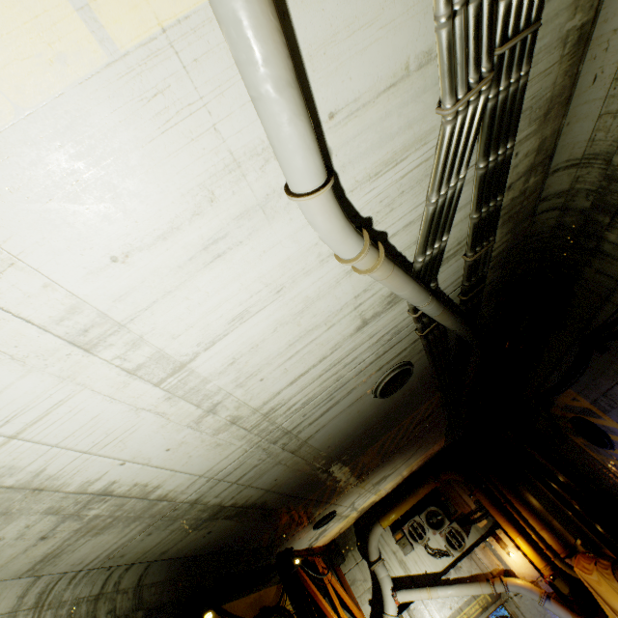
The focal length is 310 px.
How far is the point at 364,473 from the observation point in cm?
856

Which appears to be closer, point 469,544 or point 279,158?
point 279,158

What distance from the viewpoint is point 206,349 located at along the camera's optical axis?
8.42ft

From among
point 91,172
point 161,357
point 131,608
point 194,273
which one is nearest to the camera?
point 91,172

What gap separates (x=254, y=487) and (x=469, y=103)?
18.1ft

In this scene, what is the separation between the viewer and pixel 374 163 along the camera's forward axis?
90.9 inches

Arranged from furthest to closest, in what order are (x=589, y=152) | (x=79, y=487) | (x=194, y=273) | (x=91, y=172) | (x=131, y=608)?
(x=131, y=608)
(x=589, y=152)
(x=79, y=487)
(x=194, y=273)
(x=91, y=172)

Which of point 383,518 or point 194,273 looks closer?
point 194,273

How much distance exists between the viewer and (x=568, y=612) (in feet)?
31.0

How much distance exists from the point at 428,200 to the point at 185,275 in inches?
83.8

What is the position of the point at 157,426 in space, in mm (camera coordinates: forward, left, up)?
(2840, 1389, -1078)

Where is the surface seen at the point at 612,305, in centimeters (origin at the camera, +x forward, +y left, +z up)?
(458, -450, 5)

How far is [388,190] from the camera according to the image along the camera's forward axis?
255 centimetres

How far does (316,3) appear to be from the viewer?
5.02 ft

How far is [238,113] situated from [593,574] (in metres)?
13.7

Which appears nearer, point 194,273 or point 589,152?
point 194,273

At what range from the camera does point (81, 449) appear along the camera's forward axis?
2523mm

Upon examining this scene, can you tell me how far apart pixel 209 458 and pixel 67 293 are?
2683 mm

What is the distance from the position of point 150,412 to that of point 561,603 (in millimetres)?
14774

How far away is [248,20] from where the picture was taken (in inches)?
48.2

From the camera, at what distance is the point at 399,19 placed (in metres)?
1.78

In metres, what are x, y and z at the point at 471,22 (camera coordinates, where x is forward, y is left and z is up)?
(1.88, -0.99, 1.74)

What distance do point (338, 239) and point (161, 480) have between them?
3.26 metres
